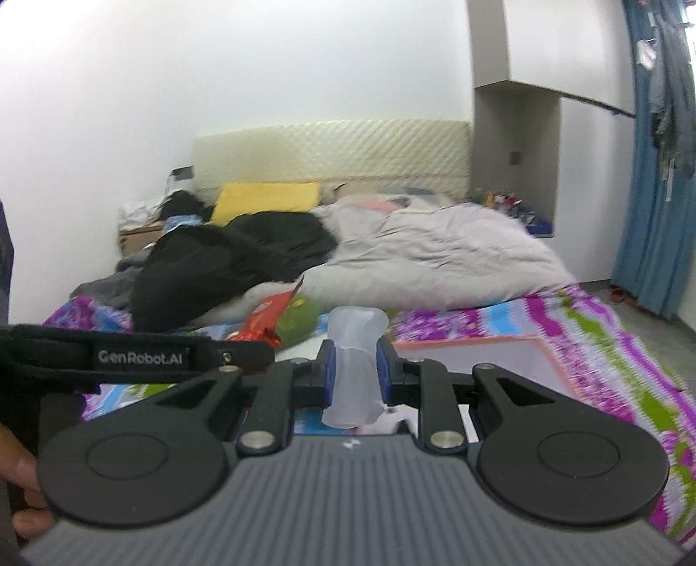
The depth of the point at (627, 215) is 1.66 metres.
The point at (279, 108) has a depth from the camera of 1.88 metres.
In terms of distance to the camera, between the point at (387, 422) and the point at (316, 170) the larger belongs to the point at (316, 170).
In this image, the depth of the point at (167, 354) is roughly 0.11 metres.
